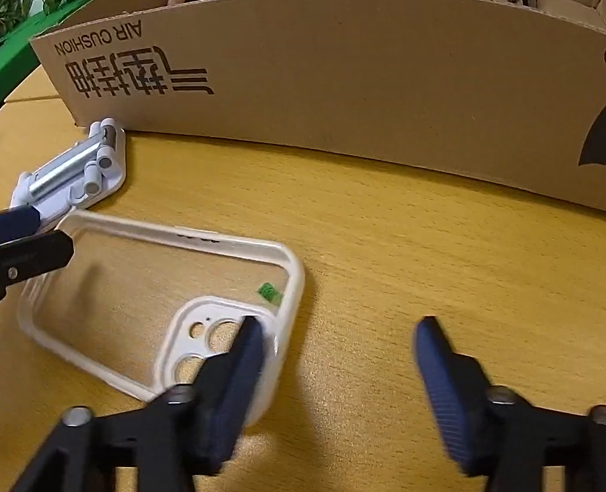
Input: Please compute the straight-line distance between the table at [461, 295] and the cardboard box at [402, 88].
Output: 8.2 cm.
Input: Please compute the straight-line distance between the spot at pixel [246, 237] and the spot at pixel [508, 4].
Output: 13.3 cm.
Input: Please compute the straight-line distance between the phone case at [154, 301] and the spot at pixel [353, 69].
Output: 12.7 cm.
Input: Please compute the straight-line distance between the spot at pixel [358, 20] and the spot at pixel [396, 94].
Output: 3.3 cm.
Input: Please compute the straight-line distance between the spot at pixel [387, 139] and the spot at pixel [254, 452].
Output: 13.5 cm.
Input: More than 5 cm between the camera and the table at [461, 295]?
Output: Yes.
